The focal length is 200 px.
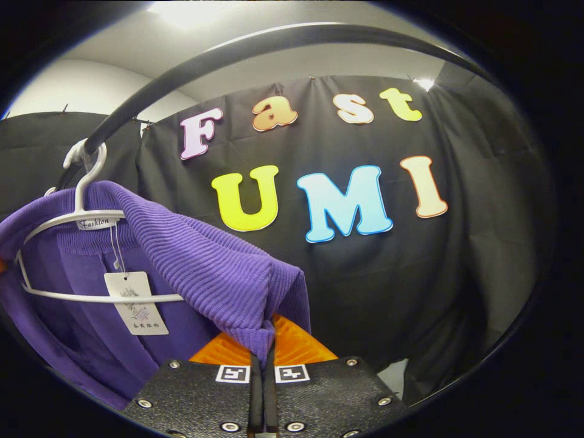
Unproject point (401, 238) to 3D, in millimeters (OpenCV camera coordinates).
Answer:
(473, 90, 736)

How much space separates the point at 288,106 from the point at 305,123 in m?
0.149

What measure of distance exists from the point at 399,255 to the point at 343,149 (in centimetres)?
56.5

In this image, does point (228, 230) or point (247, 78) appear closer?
point (228, 230)

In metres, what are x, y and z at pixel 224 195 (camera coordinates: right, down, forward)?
(-0.302, -0.123, 0.839)

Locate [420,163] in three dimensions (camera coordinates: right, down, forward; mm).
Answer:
(603, -288, 725)

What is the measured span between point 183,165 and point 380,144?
0.977 m

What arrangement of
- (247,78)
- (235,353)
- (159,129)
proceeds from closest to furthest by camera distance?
1. (235,353)
2. (159,129)
3. (247,78)

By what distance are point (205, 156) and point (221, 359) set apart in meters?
0.986

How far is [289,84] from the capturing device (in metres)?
0.820

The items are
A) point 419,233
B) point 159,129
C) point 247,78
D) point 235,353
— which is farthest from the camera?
point 247,78

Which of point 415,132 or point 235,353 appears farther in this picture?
point 415,132

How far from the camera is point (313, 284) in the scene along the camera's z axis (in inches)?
30.35

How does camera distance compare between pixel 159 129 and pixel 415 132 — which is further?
pixel 159 129

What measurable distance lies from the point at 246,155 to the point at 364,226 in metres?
0.625

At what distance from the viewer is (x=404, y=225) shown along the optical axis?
736 mm

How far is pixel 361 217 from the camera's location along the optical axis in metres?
0.763

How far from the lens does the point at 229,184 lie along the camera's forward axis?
0.837m

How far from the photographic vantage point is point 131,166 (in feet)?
2.995

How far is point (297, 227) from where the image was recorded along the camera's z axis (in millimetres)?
796

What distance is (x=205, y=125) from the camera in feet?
2.802

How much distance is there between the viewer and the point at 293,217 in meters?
0.800

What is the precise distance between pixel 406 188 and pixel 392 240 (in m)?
0.263
